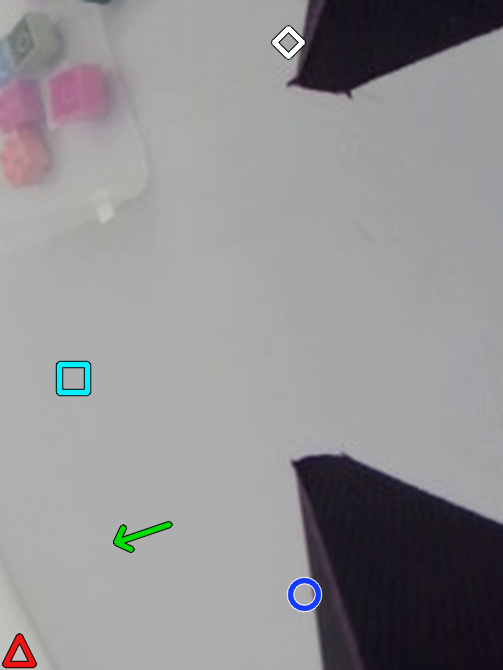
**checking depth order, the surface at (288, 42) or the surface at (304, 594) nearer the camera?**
the surface at (288, 42)

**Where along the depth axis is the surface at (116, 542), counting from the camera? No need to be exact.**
approximately 44 cm

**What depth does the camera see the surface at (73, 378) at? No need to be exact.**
approximately 42 cm

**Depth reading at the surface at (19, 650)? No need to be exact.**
approximately 58 cm

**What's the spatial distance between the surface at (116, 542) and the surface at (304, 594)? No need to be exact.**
approximately 18 cm

